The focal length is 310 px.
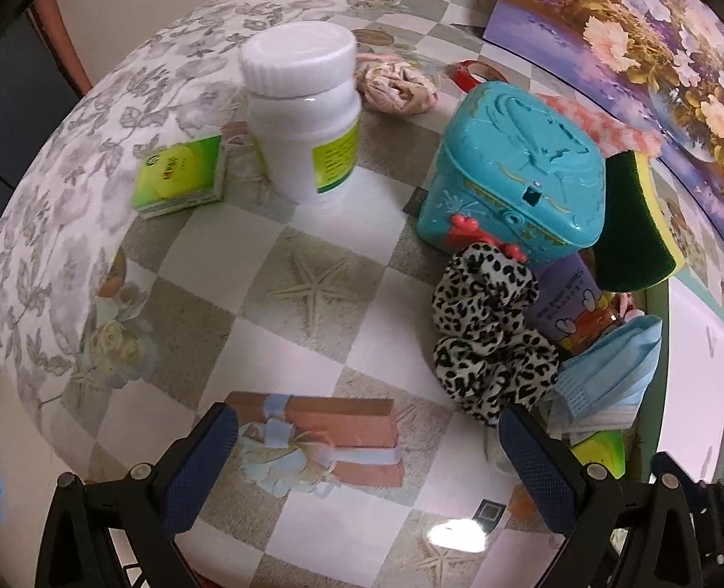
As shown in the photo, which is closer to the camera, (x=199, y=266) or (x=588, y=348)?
(x=588, y=348)

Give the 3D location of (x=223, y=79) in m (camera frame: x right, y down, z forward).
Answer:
(-0.134, -0.212, 0.225)

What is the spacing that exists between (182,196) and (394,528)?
237 millimetres

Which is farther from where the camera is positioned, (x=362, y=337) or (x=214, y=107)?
(x=214, y=107)

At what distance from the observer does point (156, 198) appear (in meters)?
0.160

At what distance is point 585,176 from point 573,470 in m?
0.120

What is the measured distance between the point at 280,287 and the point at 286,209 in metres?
0.052

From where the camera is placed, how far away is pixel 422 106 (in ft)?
0.592

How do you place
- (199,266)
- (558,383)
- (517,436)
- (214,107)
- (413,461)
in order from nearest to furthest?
(517,436) → (558,383) → (413,461) → (199,266) → (214,107)

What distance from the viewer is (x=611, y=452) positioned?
129 millimetres

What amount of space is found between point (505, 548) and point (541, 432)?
0.138 m

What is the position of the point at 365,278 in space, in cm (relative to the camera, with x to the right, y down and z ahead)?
(0.2, -0.9, 17.6)

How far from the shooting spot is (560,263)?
15.8 cm

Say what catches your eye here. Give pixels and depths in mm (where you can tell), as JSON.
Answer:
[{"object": "pink cloth", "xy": [395, 88], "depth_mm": 185}, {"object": "yellow-green sponge", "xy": [634, 224]}, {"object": "teal box", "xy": [513, 173], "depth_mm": 102}, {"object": "leopard-print scrunchie", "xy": [488, 329], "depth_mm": 141}, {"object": "white bottle", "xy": [302, 108], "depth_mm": 115}]

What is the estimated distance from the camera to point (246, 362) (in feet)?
0.519

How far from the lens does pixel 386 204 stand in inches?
7.52

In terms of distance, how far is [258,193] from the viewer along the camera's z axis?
0.188 m

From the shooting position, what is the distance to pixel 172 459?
0.212ft
